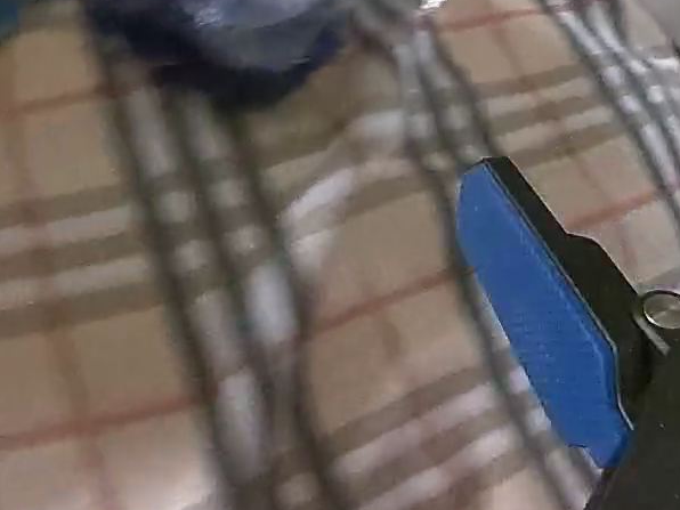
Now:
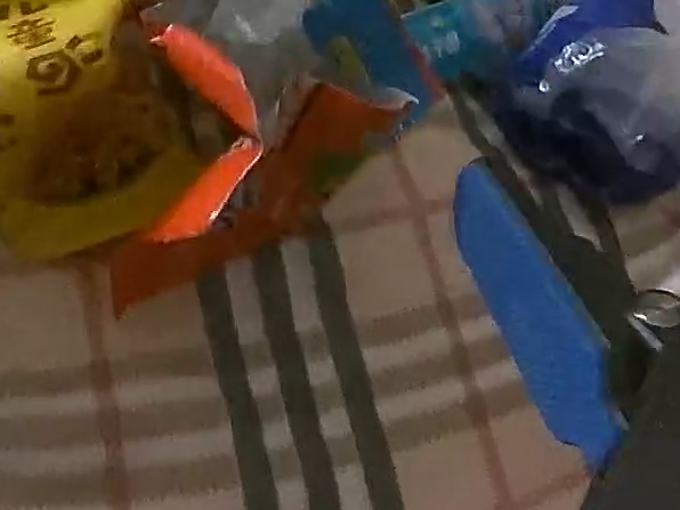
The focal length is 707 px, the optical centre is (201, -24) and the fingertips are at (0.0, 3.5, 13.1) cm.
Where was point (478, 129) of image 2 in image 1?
[99, 32]
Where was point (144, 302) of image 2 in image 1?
out of view
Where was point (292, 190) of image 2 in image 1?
out of view
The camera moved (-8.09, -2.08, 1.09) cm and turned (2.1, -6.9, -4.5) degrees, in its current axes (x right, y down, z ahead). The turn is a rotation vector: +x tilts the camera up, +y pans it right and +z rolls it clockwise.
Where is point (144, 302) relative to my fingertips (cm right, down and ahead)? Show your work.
In image 1: out of view, so can't triangulate
Depth by eye ≈ 13.6 cm
Right of the camera ≈ -1.2 cm
Down from the camera ≈ 6.8 cm
Offset = (right, down, depth) - fingertips = (-1.2, 6.8, 13.6) - (0.0, 3.5, 13.1) = (-1.2, 3.3, 0.5) cm
If I closed now, would that point be between the fingertips? no
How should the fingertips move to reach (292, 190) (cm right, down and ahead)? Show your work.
In image 1: out of view, so can't triangulate
Depth by eye ≈ 14.0 cm
Right of the camera ≈ 1.9 cm
Down from the camera ≈ 4.4 cm
Offset = (right, down, depth) - fingertips = (1.9, 4.4, 14.0) - (0.0, 3.5, 13.1) = (1.9, 0.9, 0.9) cm
If I closed now, would that point be between the fingertips? maybe
